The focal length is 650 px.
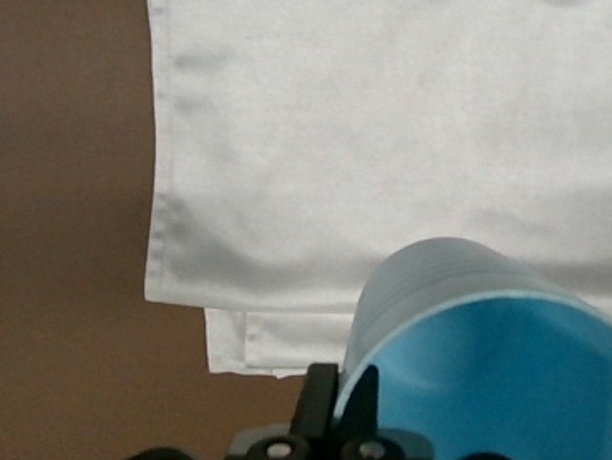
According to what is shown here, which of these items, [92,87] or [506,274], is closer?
[506,274]

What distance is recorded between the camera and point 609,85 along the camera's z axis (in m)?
0.368

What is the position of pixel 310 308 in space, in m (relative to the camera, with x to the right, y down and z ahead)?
(0.004, 0.049, 0.418)

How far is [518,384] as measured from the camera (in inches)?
7.75

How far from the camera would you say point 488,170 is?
39.0 cm

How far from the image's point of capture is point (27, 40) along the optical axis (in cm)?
42.1

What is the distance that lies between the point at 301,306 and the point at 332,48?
0.163 meters

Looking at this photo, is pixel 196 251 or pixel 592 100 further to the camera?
pixel 196 251

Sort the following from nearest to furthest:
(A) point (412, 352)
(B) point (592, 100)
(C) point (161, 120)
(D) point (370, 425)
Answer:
(D) point (370, 425) → (A) point (412, 352) → (B) point (592, 100) → (C) point (161, 120)

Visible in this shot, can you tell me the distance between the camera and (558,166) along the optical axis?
0.383 metres

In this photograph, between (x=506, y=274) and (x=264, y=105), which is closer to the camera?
(x=506, y=274)

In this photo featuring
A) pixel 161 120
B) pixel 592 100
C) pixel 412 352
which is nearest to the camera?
pixel 412 352

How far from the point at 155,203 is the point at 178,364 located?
111 mm

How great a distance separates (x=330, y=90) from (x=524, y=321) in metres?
0.231

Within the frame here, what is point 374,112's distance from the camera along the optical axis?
0.394 metres

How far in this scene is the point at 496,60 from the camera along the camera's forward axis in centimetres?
37.6

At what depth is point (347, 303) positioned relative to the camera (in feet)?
1.356

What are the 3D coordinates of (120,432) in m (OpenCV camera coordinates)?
(-0.125, 0.137, 0.468)

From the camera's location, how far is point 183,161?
1.374 feet

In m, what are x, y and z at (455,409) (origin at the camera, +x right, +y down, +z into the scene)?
(0.048, 0.057, 0.207)

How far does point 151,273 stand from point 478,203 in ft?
0.688

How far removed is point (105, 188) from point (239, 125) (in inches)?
3.92

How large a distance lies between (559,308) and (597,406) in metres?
0.029
